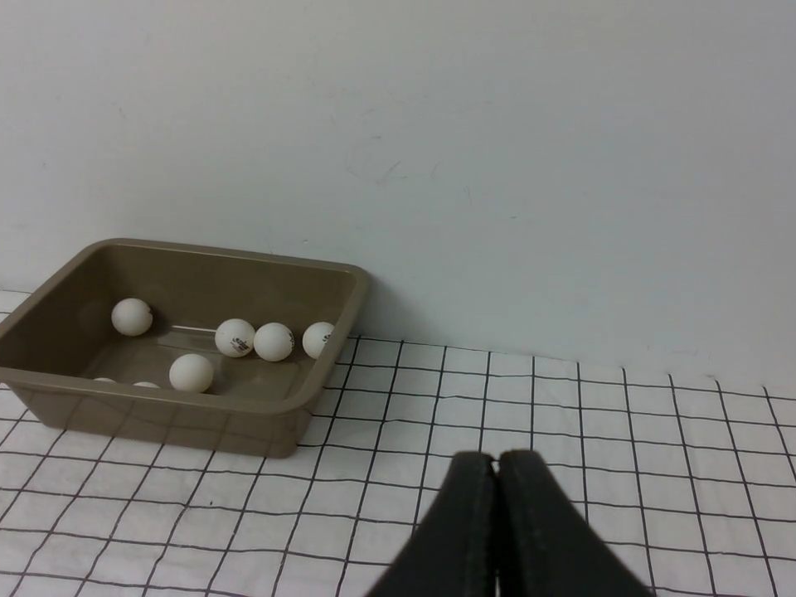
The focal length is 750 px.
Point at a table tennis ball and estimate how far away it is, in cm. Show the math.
Location: (191, 367)
Opposite edges: (169, 373), (212, 373)
Apparent size = 212 − 169 = 43 px
Real size ≈ 3.9 cm
Distance = focal length × real size / apparent size = 750 × 3.9 / 43 = 68.0 cm
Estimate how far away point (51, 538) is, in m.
0.60
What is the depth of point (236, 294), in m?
0.80
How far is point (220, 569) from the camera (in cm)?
58.1
